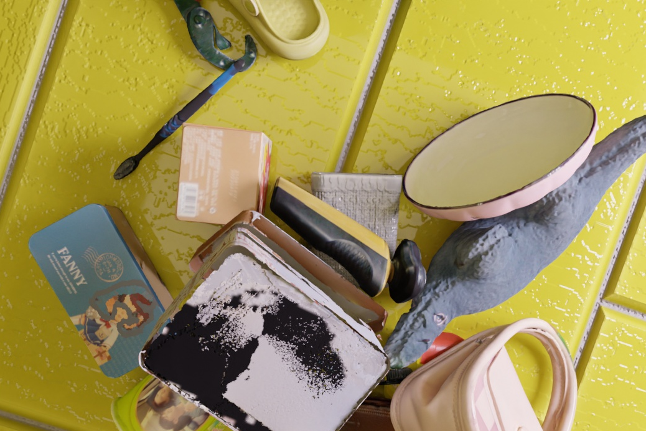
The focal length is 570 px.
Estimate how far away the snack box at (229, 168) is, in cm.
58.0
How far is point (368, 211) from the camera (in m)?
0.551
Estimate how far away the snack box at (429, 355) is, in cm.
61.7
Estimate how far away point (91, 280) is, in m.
0.567
